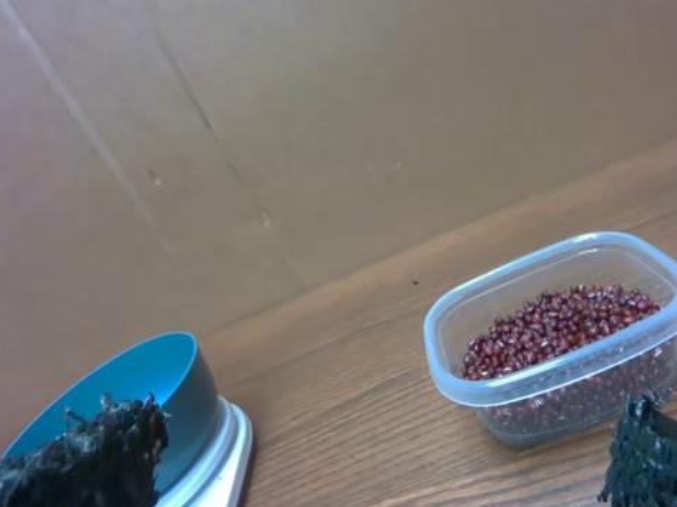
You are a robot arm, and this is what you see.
- If the white scale @ (204, 492) were pushed sideways toward the image's middle, would it go right or left?
- Right
- If only the left half of the picture were kept, would the part of the white scale @ (204, 492) be cropped out?
- No
